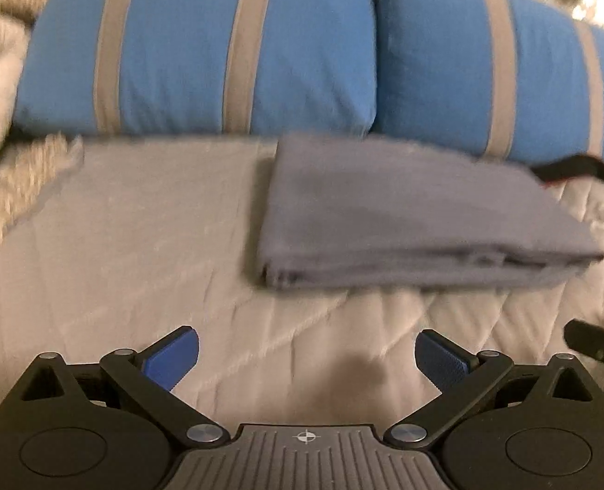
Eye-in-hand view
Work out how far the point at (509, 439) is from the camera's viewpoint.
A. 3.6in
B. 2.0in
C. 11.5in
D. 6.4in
B.
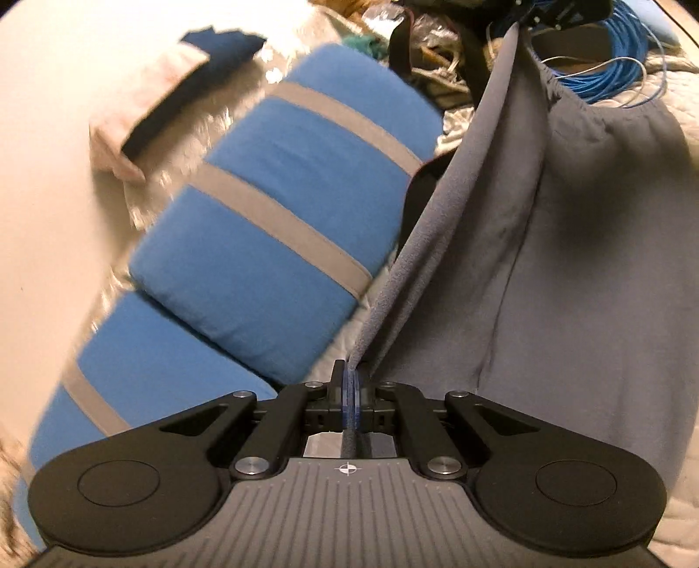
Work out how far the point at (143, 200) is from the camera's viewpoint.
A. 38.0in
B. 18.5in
B.
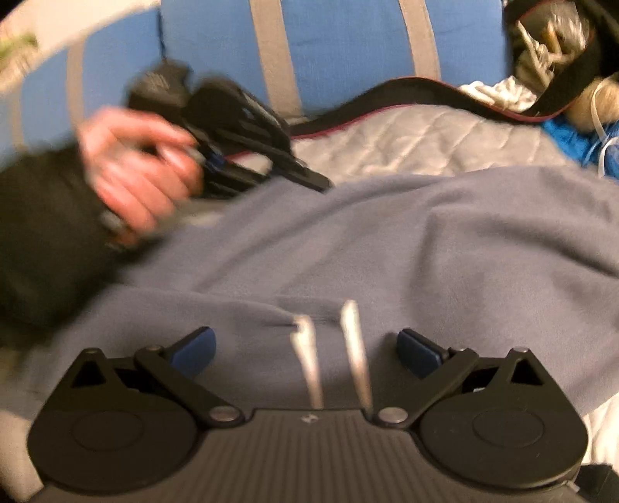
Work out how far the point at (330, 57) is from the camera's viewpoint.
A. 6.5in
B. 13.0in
B.
